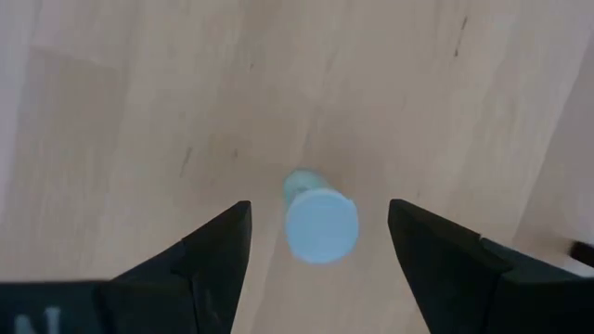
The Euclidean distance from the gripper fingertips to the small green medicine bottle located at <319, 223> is 0.3 in.
